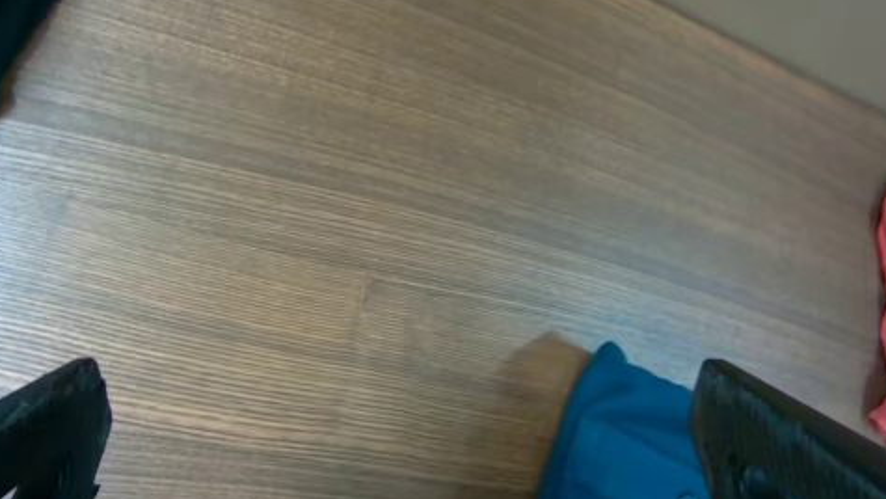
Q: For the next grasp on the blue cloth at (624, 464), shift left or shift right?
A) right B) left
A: A) right
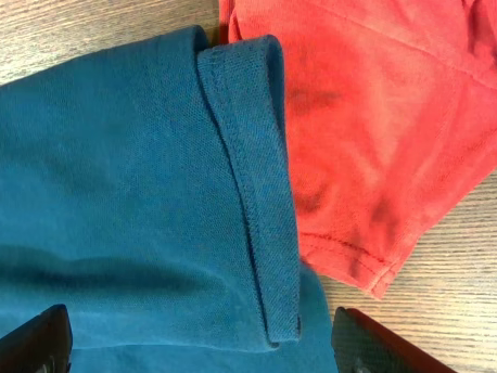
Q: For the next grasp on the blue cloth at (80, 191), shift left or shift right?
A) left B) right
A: A) left
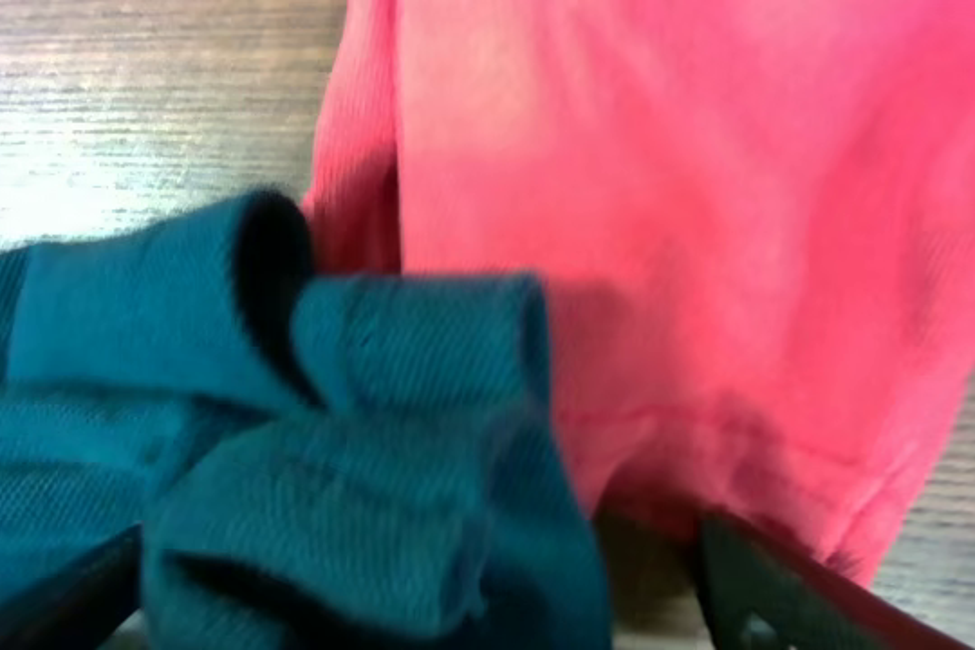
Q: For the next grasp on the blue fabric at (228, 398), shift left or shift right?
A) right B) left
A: B) left
